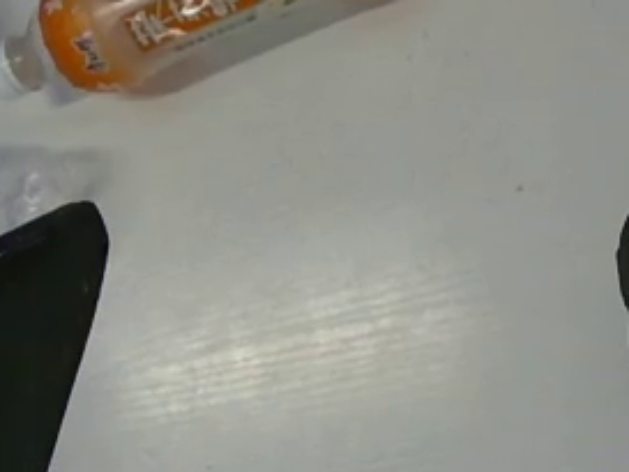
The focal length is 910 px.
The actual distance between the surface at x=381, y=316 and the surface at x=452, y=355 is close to 4 centimeters.
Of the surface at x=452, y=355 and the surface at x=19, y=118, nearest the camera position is the surface at x=452, y=355.
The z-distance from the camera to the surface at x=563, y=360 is 40 centimeters.
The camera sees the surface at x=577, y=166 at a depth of 40 centimeters.
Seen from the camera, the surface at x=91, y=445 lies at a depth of 47 centimeters.
